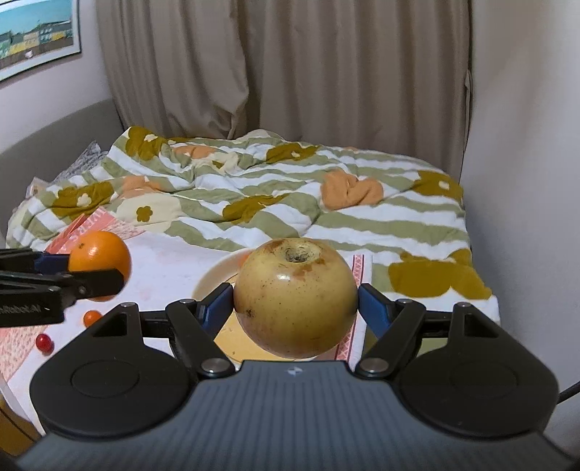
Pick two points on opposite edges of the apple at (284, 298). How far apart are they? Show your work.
Real span ~ 5.9 cm
Opposite edges: (233, 298), (357, 298)
Span in the image = 357 - 233 = 124 px
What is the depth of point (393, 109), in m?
1.208
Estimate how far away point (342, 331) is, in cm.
11.8
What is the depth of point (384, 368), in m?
0.056
